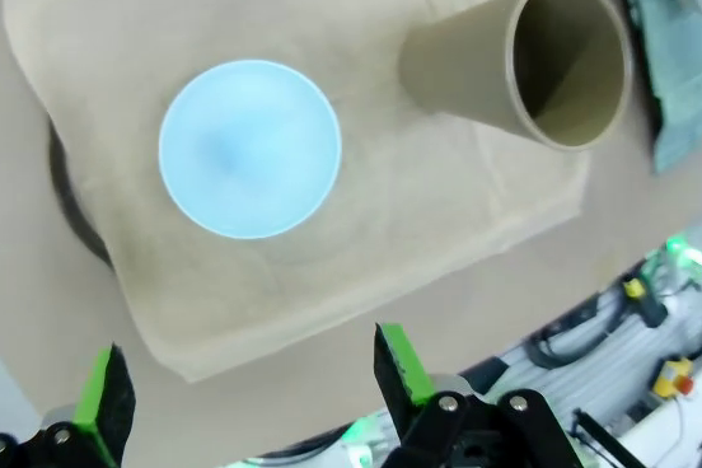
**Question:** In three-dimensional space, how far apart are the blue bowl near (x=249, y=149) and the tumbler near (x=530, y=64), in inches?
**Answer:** ~7.7 inches

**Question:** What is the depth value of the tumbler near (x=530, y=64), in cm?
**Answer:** ~26.7 centimeters

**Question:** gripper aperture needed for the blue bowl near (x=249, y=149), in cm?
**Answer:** ~11.6 centimeters

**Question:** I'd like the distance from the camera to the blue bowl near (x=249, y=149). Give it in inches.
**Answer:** ~12.2 inches

